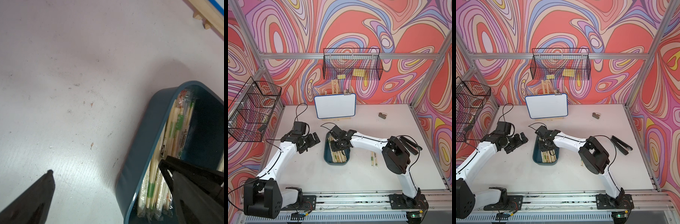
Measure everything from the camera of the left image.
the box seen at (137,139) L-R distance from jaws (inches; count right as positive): 1.8
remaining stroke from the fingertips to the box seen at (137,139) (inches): 4.3
